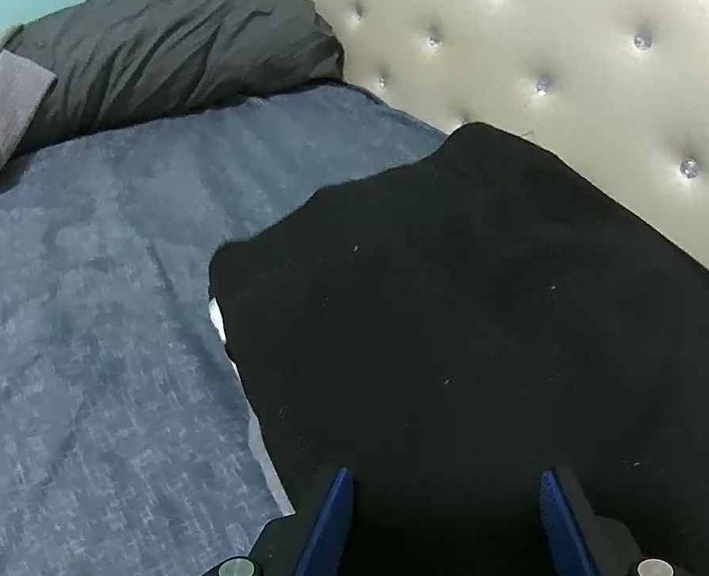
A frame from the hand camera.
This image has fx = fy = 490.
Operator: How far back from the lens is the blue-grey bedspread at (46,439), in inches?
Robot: 12.0
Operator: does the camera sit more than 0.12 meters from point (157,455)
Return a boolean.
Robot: true
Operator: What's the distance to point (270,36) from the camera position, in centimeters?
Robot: 69.0
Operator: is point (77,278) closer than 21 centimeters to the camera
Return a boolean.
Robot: false
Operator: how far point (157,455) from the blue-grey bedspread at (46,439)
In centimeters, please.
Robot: 10.0
